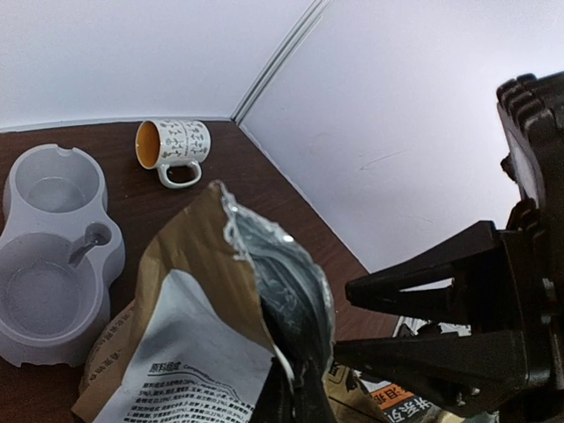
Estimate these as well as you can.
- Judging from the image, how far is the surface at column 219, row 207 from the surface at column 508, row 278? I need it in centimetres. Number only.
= 11.7
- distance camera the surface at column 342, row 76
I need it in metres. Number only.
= 0.696
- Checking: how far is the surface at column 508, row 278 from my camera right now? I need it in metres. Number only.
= 0.100
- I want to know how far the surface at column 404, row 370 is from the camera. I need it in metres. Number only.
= 0.110
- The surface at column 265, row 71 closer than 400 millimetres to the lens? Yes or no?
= no
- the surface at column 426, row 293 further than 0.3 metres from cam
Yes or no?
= no
